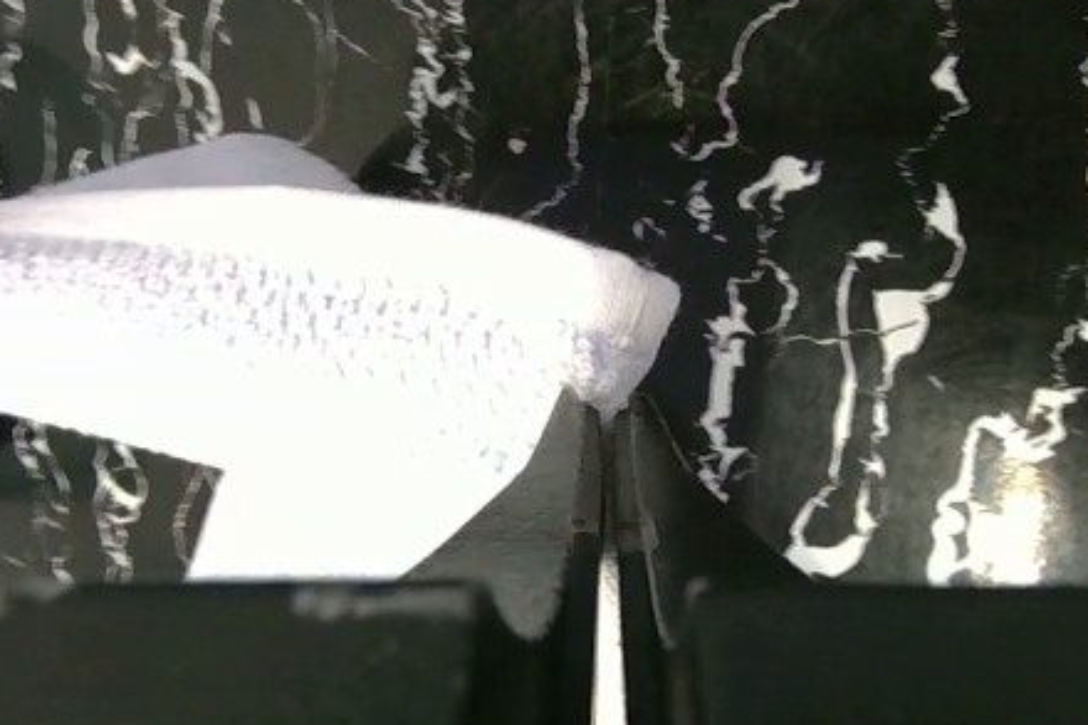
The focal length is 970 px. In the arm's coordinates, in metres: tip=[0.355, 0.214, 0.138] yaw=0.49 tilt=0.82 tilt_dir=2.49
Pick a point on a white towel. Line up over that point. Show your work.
White towel: pixel (218, 305)
Going straight down, the gripper lands at: (804, 299)
Error right in the image ≈ -0.073 m
Error up in the image ≈ 0.014 m
Image right, in the arm's axes = (cos(yaw), sin(yaw)) = (cos(0.49), sin(0.49)) = (0.882, 0.471)
Image up, in the arm's axes = (-sin(yaw), cos(yaw)) = (-0.471, 0.882)
Move = error right × image right + error up × image up = -0.073 × (0.882, 0.471) + 0.014 × (-0.471, 0.882) = (-0.071, -0.022) m
New position = tip + move = (0.355, 0.214) + (-0.071, -0.022) = (0.284, 0.192) m
Length of the move = √((-0.071)² + (-0.022)²) = 0.074 m
Lined up before the move (within 0.02 m)? 0.074 ≥ 0.02, so no
